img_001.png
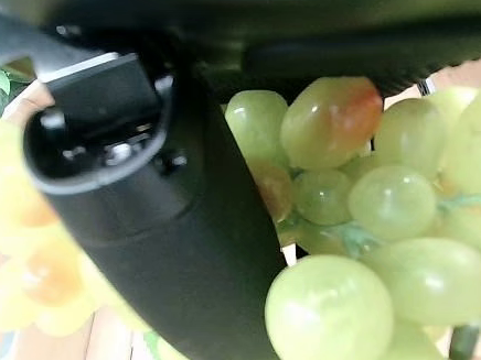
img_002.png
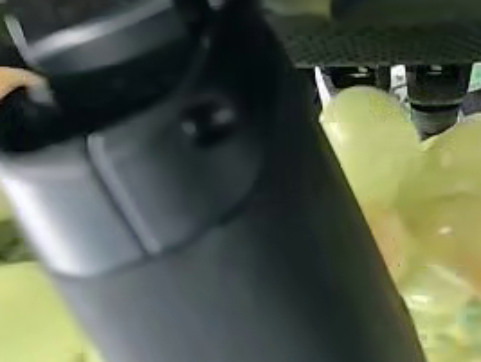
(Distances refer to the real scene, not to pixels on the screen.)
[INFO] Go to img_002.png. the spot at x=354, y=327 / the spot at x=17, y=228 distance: 10.5 cm.
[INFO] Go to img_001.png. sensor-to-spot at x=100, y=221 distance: 5.7 cm.
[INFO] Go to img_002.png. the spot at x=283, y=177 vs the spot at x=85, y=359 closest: The spot at x=283, y=177.
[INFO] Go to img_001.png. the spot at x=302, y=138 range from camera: 8.1 cm.
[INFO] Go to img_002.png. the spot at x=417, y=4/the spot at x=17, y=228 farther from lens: The spot at x=17, y=228.
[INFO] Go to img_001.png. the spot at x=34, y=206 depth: 8.5 cm.
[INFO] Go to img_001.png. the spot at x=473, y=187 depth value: 7.8 cm.
